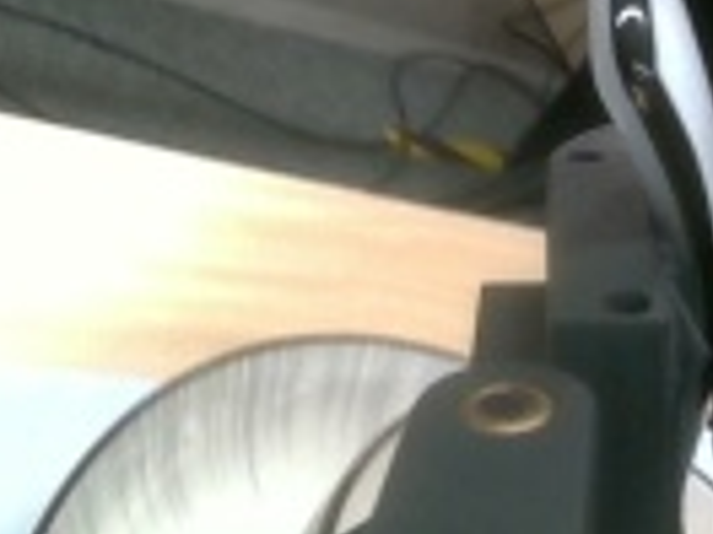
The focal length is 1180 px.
Say the depth of the point at (251, 35). Answer: approx. 1674 mm
How far from the camera would you say the point at (710, 2) is? Answer: approx. 1330 mm
ok so the point at (386, 299) and the point at (569, 24), which one is further away from the camera in this shot Answer: the point at (569, 24)
Are the camera and the point at (40, 445) separated by more than 140 mm? True or false? Answer: true
distance camera the point at (640, 240) Answer: approx. 86 mm
Give me the depth of the point at (434, 428). Answer: approx. 71 mm
how far the point at (710, 2) from the point at (251, 35) Answer: approx. 659 mm
